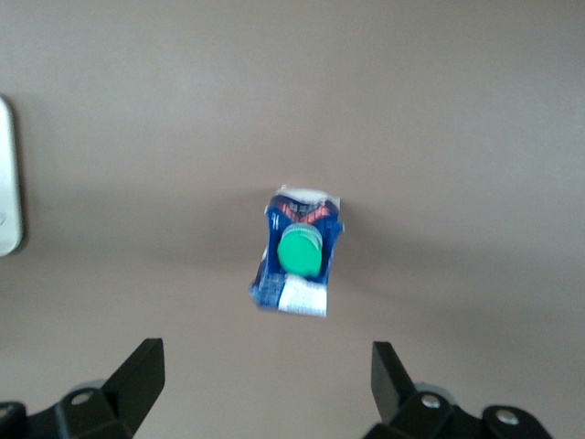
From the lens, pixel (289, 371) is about 49 centimeters away.
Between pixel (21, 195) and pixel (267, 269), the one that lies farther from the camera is pixel (21, 195).
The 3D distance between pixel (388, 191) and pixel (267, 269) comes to 23 centimeters.
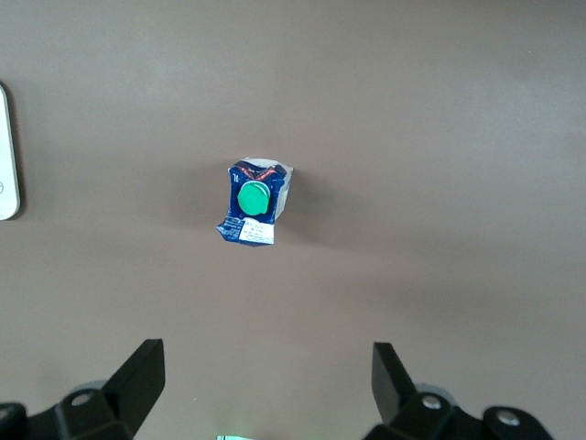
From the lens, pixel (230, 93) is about 52 centimeters away.
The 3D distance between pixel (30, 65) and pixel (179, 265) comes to 37 centimeters.
